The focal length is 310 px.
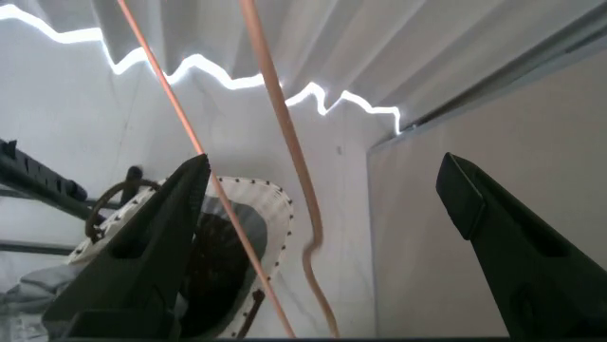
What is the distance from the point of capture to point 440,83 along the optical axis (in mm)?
1085

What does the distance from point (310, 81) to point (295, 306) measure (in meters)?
0.824

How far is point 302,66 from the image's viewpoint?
1.058m

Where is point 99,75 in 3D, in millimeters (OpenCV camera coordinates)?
(-696, -327, 1039)

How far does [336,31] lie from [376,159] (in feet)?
1.907

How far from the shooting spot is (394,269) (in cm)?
111.9

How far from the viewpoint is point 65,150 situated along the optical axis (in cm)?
94.6

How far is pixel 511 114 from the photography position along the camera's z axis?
841 mm

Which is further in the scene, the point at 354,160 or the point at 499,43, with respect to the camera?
the point at 354,160

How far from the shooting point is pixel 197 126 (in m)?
1.119

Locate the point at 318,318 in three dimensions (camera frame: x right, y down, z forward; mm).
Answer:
(60, 528, 1087)

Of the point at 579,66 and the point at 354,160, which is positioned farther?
the point at 354,160

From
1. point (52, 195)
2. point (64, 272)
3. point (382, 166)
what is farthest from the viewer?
point (382, 166)

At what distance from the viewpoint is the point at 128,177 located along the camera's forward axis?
0.973 m

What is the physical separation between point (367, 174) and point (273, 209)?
691 mm

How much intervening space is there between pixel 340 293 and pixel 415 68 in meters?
0.847

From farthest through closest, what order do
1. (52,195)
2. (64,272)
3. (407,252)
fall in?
(407,252) → (64,272) → (52,195)

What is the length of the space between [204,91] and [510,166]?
1038 millimetres

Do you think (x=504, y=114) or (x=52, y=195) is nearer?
(x=52, y=195)

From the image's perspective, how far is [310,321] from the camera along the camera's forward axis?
1.074 meters

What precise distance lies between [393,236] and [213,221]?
0.655m

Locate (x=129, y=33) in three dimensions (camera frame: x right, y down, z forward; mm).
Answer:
(-557, -444, 979)

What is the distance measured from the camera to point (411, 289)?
1.040 metres
